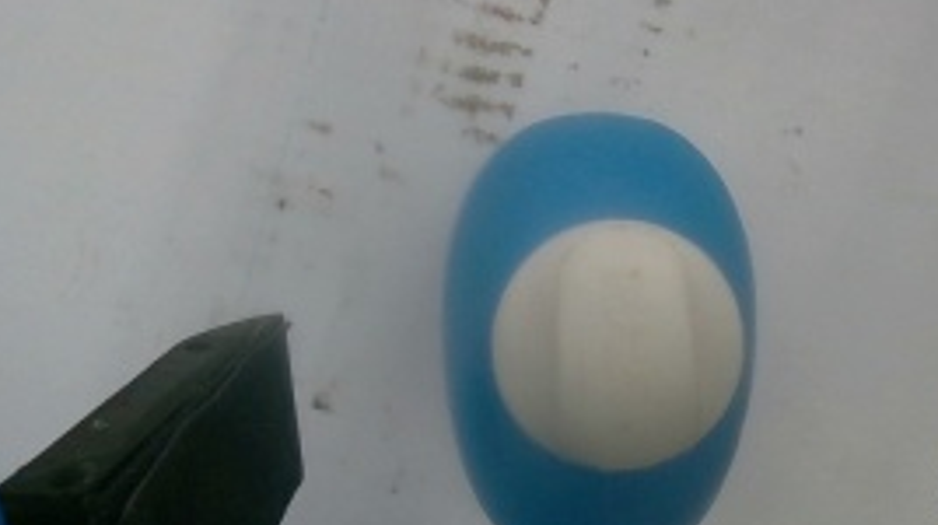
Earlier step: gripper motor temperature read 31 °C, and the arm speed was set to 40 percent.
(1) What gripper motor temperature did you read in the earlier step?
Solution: 31 °C
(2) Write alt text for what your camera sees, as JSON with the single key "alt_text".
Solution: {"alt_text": "A rounded blue object with a round white part on it, against a pale, marked surface, with a dark angular shape at the lower left."}
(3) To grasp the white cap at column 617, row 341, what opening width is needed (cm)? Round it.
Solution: Maybe 3cm.
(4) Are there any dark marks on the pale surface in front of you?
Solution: Yes, several.
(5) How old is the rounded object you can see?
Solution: I can't tell its age from a photo.
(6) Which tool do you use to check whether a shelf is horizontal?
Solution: A spirit level.
